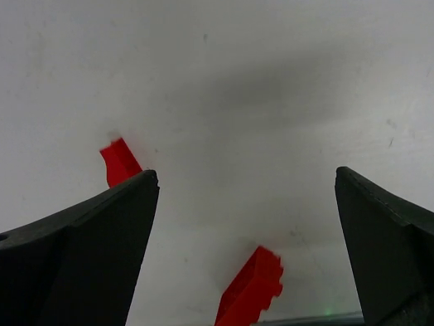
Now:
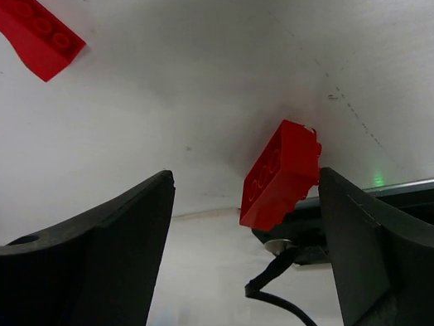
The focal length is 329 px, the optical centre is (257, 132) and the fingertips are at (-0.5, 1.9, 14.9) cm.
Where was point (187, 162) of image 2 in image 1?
[183, 272]
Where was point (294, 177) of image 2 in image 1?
[262, 287]
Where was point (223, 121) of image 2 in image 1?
[217, 241]
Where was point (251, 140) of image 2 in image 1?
[233, 260]
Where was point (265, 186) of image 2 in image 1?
[239, 294]
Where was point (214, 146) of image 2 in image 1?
[206, 260]
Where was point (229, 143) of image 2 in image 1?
[217, 259]
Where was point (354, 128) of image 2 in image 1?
[307, 260]
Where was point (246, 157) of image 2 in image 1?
[226, 275]
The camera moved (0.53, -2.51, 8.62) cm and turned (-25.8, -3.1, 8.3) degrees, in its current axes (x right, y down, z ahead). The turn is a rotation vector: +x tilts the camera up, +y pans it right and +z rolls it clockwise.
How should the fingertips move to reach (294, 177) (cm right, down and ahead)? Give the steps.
Same point in image 1: (262, 287)
Lens distortion: small
With the camera's turn undone = (262, 287) rotated by (25.8, 3.1, -8.3) degrees = (289, 126)
Shift in y = 126 - 177 = -51 px
Pixels from centre = 126 - 132 = -6 px
Depth = (focal length * move down - pixels from centre * move ahead) / shift = (329 * (-2.51) - (-6) * 8.62) / (-51) = (-825.79 - (-51.72)) / (-51) = -774.07 / (-51) = 15.2 cm
Right of the camera = (x - centre x) * depth / focal length = (294 - 257) * 15.2 / 329 = 1.7 cm
Down from the camera = (y - centre y) * depth / focal length = (177 - 132) * 15.2 / 329 = 2.1 cm
From the fingertips = (right, down, depth) - fingertips = (1.7, 2.1, 15.2) - (-0.5, 1.9, 14.9) = (2.2, 0.2, 0.3) cm
Between the fingers? maybe
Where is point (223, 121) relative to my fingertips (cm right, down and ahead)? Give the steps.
Same point in image 1: (217, 241)
Lens distortion: small
With the camera's turn undone = (217, 241) rotated by (25.8, 3.1, -8.3) degrees = (241, 92)
Shift in y = 92 - 121 = -29 px
Pixels from centre = 92 - 132 = -40 px
Depth = (focal length * move down - pixels from centre * move ahead) / shift = (329 * (-2.51) - (-40) * 8.62) / (-29) = (-825.79 - (-344.8)) / (-29) = -480.99 / (-29) = 16.6 cm
Right of the camera = (x - centre x) * depth / focal length = (223 - 257) * 16.6 / 329 = -1.7 cm
Down from the camera = (y - centre y) * depth / focal length = (121 - 132) * 16.6 / 329 = -0.6 cm
From the fingertips = (right, down, depth) - fingertips = (-1.7, -0.6, 16.6) - (-0.5, 1.9, 14.9) = (-1.2, -2.5, 1.7) cm
Between the fingers? no
